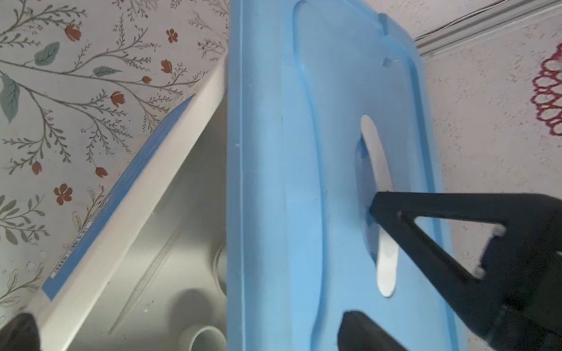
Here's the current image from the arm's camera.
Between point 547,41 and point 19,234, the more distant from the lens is point 547,41.
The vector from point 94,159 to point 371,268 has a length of 0.244 meters.
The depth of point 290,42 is 0.195 meters.
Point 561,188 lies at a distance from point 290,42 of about 0.685 meters.
